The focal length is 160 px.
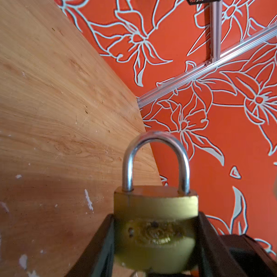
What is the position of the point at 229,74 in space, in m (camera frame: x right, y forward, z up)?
(0.397, 0.633, 0.264)

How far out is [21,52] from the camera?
0.222m

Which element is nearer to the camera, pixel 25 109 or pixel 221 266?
pixel 221 266

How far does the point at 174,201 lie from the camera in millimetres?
82

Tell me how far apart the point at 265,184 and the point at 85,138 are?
575mm

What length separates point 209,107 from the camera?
63.6cm

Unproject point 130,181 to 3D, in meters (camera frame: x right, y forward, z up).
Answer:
(-0.004, 0.090, -0.022)

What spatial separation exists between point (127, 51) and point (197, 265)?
22.92 inches

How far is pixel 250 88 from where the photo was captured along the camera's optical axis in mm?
579

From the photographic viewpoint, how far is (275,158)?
48.8 cm

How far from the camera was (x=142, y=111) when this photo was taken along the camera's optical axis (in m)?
0.783

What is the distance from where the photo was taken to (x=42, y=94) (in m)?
0.226

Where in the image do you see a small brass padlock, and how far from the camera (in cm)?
[155,206], 8.2 cm

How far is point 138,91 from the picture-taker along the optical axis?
0.730 meters

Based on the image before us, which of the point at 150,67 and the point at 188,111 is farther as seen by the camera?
the point at 188,111

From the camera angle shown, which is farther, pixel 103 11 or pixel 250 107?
pixel 250 107

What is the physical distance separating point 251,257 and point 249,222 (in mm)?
502

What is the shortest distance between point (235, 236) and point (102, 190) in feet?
0.630
